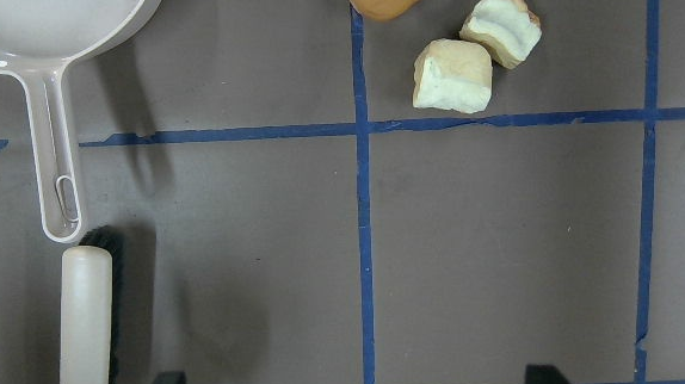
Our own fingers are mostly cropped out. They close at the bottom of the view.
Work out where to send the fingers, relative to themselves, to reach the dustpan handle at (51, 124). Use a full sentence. For the jaws to reach the dustpan handle at (51, 124), they need to travel 19.7 cm left, 7.2 cm up and 24.5 cm forward.
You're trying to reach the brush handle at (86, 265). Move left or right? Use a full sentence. Measured against the claw, the brush handle at (86, 265) lies left.
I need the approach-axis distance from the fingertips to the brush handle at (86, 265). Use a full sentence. The approach depth from the fingertips to the brush handle at (86, 265) is about 26.3 cm.
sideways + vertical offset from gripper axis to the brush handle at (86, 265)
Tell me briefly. Move 18.5 cm left and 3.6 cm down.
